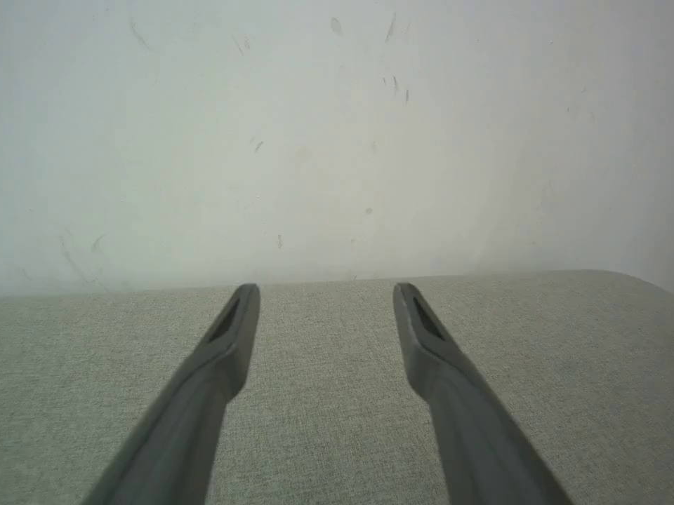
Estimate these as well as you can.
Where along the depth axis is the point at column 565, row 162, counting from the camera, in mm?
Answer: 533 mm
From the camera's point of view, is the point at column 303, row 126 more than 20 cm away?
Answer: yes
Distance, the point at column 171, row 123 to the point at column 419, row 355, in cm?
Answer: 40.1 cm
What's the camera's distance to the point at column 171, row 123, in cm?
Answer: 37.9 cm
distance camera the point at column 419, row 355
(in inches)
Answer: 3.0 in
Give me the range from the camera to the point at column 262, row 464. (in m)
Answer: 0.185 m
